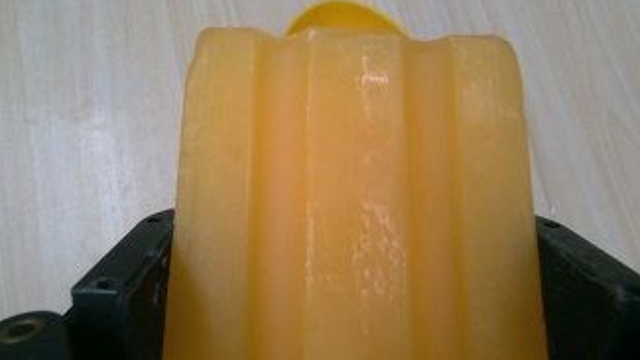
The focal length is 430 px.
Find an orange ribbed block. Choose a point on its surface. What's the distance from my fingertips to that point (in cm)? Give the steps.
Where the fingertips would meet: pixel (336, 225), depth ≈ 11.2 cm
Orange ribbed block: pixel (357, 325), depth ≈ 7.3 cm
Forward = object depth − fingertip depth = 7.3 − 11.2 = -3.9 cm
Right of the fingertips ≈ 0.1 cm
Down from the fingertips ≈ 1.5 cm
Straight-line distance = √(forward² + right² + down²) = √((-3.9)² + 0.1² + 1.5²) = 4.2 cm
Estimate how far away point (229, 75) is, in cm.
8.3
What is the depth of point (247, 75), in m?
0.083
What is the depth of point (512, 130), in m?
0.081
